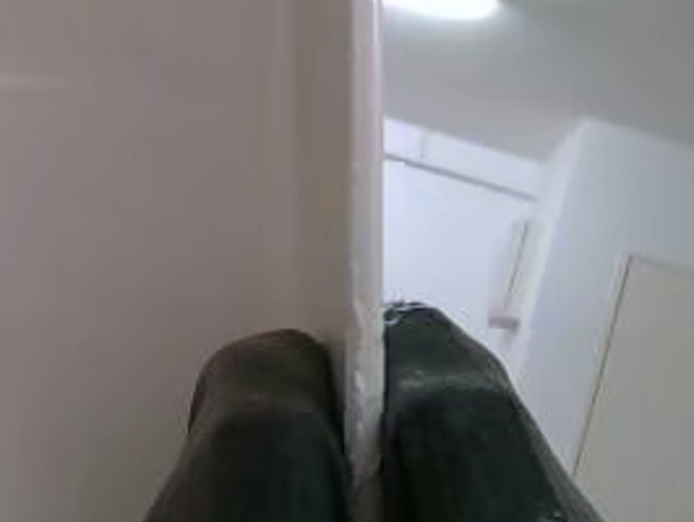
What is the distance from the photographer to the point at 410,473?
69 millimetres

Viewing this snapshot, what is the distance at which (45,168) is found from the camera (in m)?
0.14

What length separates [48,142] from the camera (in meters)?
0.14

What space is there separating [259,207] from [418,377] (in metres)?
0.07

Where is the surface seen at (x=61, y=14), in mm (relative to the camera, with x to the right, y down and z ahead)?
(-40, -34, 146)

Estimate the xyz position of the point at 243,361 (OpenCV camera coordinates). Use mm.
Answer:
(-8, 7, 79)

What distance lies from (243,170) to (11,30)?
3.9 cm

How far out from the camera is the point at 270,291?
0.13m

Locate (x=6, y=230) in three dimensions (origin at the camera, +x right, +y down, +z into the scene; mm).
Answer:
(-44, -4, 134)

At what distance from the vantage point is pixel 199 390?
0.08m

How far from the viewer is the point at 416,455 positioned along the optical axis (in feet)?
0.23

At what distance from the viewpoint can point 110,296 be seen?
132mm

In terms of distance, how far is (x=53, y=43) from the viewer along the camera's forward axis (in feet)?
0.47

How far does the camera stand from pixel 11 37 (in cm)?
14.4
